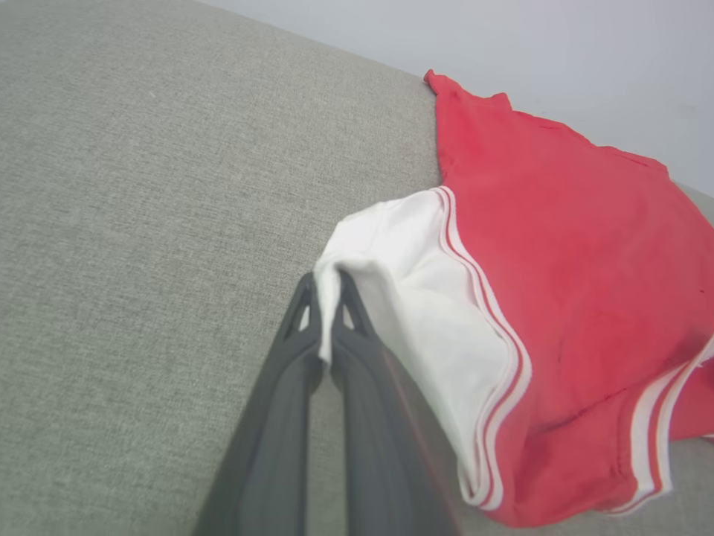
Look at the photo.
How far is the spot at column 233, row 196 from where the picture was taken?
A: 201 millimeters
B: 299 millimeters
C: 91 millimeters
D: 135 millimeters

A

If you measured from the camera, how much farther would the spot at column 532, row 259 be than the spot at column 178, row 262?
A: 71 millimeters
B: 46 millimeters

A

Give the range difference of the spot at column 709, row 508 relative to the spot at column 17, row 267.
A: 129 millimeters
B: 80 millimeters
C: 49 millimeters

C

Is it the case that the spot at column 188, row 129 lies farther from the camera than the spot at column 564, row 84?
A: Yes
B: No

B

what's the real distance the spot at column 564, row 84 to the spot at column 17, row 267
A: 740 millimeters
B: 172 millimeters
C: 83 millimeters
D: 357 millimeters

A

